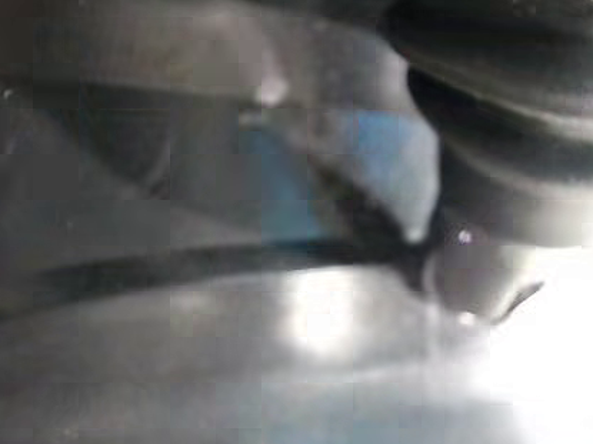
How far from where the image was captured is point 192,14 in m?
0.087

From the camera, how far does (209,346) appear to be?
11.1cm

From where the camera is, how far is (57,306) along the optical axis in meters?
0.098

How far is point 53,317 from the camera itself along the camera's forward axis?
0.097m

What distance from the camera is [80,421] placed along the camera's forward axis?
0.101 meters
